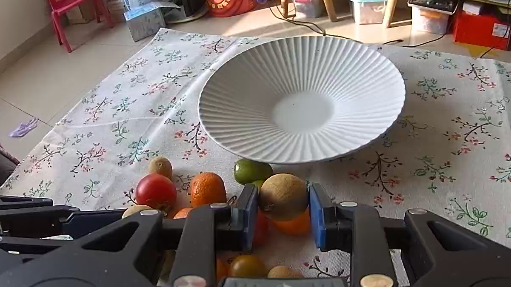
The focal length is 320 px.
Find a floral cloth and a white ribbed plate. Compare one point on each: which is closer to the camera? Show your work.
Floral cloth: at (510, 152), depth ~ 24.8 cm
White ribbed plate: at (305, 98), depth ~ 35.0 cm
Depths: 24.8 < 35.0
Closer to the camera: floral cloth
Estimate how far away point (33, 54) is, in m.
1.66
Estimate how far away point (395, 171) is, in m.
0.26
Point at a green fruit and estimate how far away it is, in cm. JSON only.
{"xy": [248, 171], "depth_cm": 26.4}
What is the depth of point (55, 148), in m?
0.35
